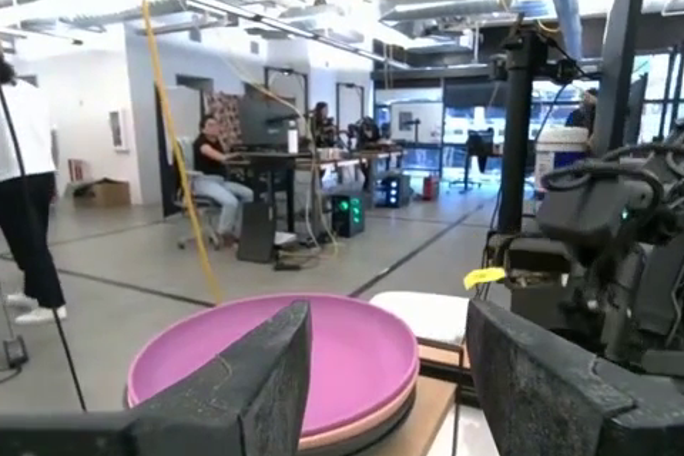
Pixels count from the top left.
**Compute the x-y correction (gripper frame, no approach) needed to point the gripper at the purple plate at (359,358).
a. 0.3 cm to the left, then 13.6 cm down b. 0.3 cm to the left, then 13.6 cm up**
a.

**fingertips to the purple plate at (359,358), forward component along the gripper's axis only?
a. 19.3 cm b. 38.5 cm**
a.

